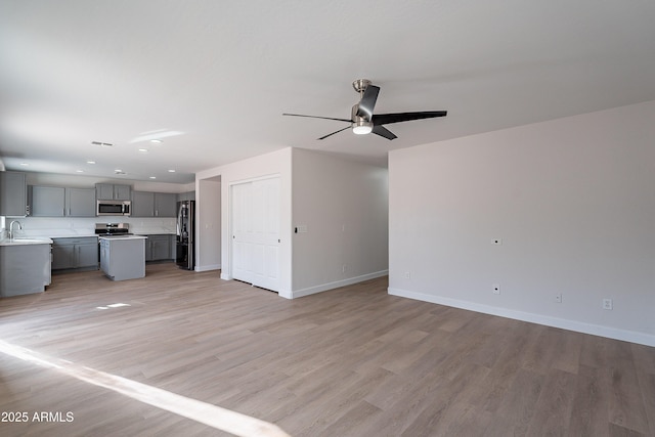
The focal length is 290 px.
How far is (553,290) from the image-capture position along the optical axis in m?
3.61

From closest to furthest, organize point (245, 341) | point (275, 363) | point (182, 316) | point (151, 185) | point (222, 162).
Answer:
point (275, 363) → point (245, 341) → point (182, 316) → point (222, 162) → point (151, 185)

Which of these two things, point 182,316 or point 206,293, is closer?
point 182,316

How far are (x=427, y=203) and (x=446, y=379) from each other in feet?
9.31

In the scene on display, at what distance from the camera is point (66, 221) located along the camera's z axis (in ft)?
25.2

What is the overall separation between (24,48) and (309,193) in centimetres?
367

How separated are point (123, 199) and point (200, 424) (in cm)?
830

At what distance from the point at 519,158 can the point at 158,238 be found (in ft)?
29.7

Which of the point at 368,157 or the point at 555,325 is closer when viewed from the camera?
the point at 555,325

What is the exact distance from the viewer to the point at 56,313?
409 cm

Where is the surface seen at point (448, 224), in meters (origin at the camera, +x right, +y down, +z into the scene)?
(1.85, 0.09, 4.47)

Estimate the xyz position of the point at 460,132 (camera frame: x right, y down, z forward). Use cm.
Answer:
(184, -120, 407)

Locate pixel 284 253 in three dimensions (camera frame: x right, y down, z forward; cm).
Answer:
(-74, 59, 498)

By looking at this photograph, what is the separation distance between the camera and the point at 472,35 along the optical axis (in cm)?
190

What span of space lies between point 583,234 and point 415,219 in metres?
2.12

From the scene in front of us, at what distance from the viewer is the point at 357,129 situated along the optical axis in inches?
101

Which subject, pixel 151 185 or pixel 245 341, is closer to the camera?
pixel 245 341

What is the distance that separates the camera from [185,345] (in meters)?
3.08

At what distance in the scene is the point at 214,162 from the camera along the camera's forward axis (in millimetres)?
6078

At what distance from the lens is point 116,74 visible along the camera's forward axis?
2.40 m

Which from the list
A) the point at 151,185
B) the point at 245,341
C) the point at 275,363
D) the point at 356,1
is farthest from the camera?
the point at 151,185

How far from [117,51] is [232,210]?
4.41 metres

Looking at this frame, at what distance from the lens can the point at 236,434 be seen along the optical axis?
1.82 metres
